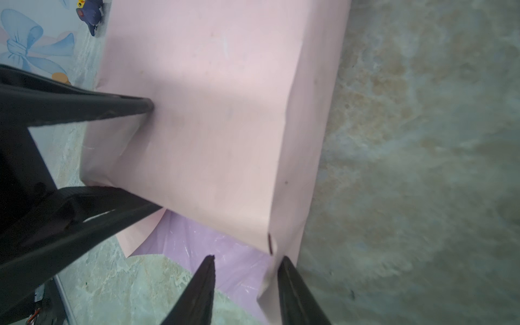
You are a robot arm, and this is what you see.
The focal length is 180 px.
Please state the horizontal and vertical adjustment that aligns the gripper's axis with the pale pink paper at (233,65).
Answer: left 0.3 centimeters, up 8.7 centimeters
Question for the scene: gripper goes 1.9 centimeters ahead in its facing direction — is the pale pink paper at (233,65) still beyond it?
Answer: no
